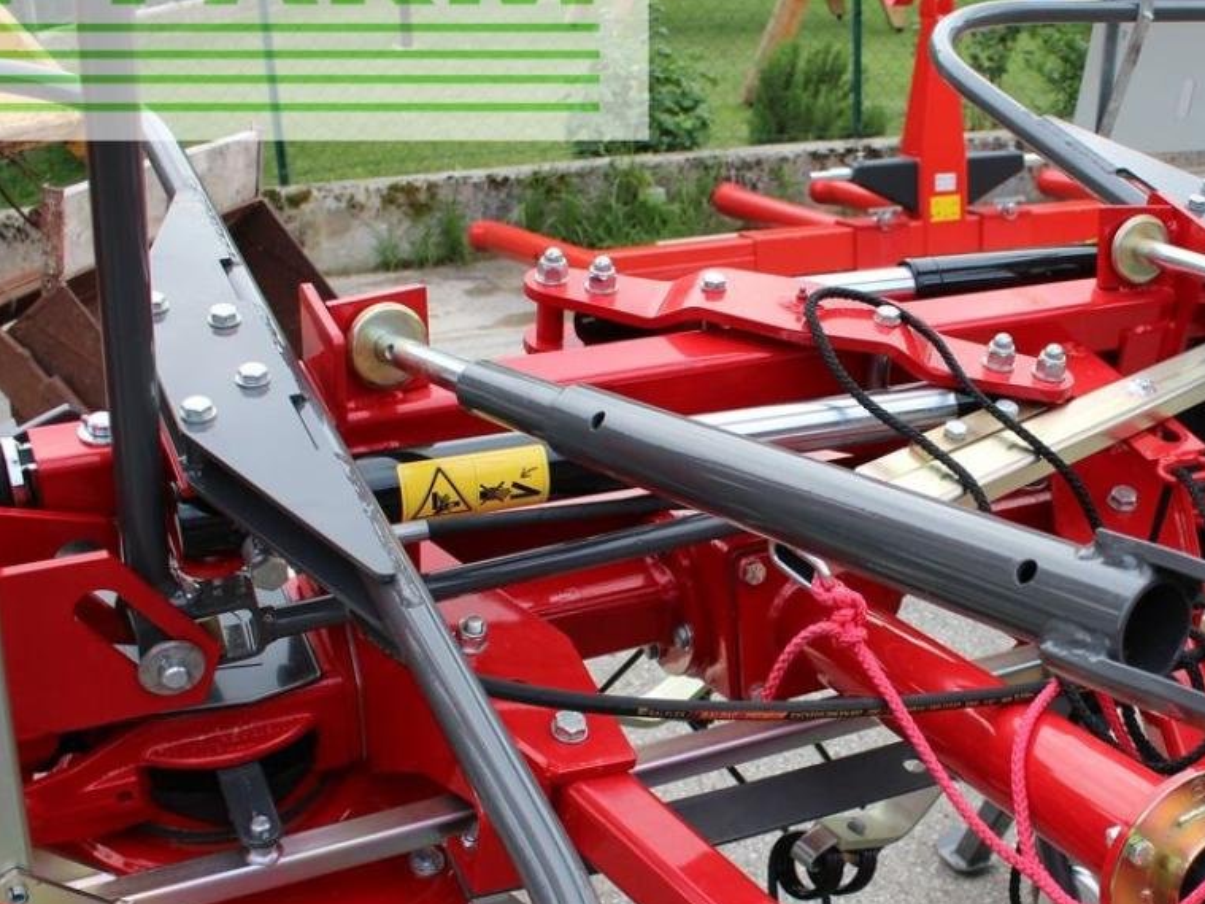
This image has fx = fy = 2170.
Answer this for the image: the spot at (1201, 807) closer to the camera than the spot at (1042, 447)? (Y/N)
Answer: Y
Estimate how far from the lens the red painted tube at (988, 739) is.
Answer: 1.69 meters
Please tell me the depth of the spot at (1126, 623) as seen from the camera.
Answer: 1.26 meters
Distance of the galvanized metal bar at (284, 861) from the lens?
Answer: 1.70 meters
